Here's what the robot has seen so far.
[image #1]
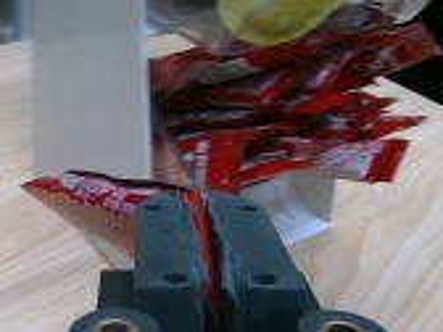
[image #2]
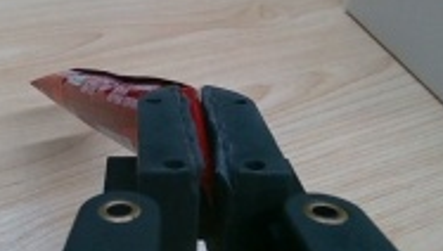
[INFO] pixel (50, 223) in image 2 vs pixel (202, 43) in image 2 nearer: pixel (50, 223) in image 2
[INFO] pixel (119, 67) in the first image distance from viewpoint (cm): 23.9
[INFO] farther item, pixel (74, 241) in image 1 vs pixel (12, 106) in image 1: pixel (12, 106) in image 1
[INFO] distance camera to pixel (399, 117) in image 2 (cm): 27.3
